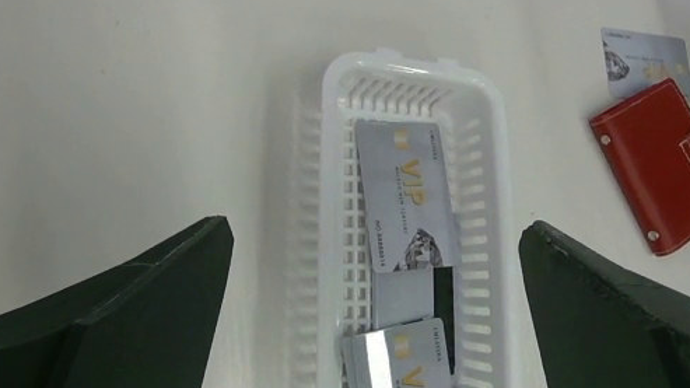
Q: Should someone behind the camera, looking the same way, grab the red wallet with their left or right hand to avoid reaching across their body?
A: Right
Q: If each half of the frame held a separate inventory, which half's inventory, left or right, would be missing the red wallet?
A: Left
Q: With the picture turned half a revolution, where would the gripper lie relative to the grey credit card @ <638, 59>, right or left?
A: Right
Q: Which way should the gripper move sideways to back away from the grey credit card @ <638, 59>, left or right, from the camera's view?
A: Left
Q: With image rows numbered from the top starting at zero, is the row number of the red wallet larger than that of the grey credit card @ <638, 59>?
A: Yes
